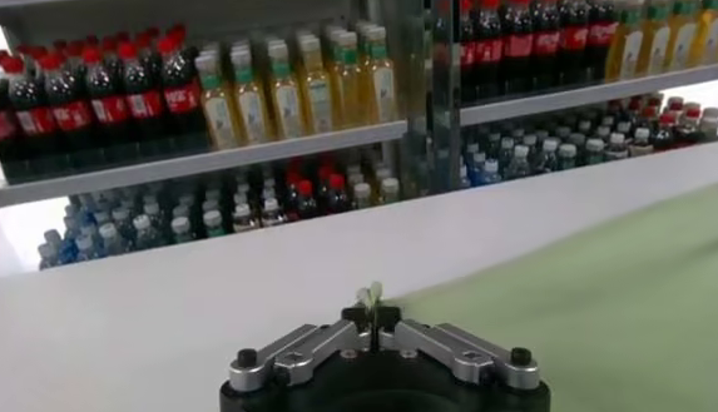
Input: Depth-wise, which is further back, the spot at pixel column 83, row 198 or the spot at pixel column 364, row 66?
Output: That's the spot at pixel column 83, row 198.
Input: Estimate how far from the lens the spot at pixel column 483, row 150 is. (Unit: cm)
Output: Its depth is about 115.2cm.
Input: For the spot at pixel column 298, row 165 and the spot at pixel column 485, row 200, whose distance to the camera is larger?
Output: That would be the spot at pixel column 298, row 165.
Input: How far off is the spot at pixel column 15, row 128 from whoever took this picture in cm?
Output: 78.3cm.
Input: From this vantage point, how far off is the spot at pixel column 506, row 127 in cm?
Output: It's about 121.0cm away.
